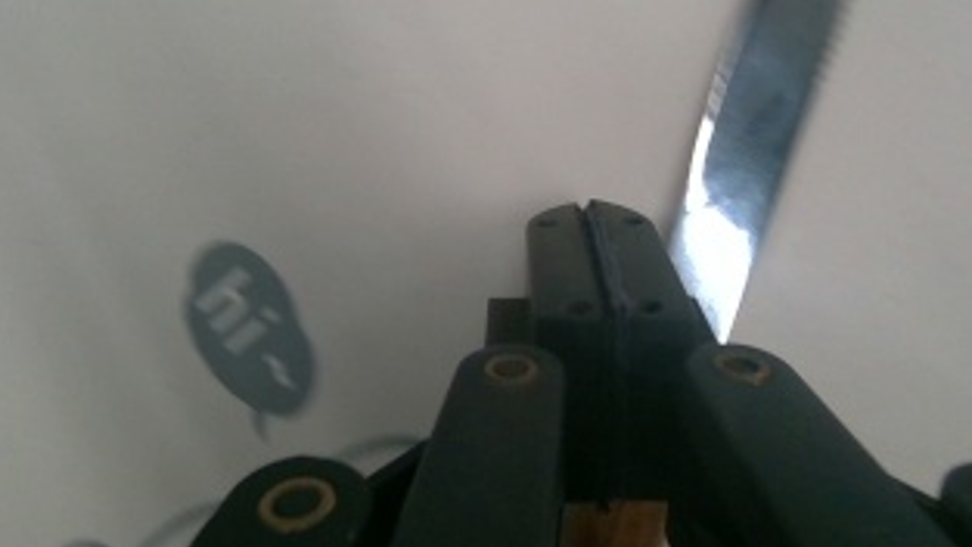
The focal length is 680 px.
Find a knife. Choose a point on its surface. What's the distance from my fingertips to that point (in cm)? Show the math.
Where the fingertips would meet: at (573, 259), depth ≈ 11.2 cm
Knife: at (765, 113), depth ≈ 11.6 cm
Ahead = object depth - fingertip depth = 11.6 - 11.2 = 0.4 cm
Right of the fingertips ≈ 3.3 cm
Down from the fingertips ≈ -2.5 cm
Straight-line distance = sqrt(ahead^2 + right^2 + down^2) = sqrt(0.4^2 + 3.3^2 + (-2.5)^2) = 4.2 cm
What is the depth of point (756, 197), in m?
0.11
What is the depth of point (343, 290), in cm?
11.6
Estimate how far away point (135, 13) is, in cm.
12.5
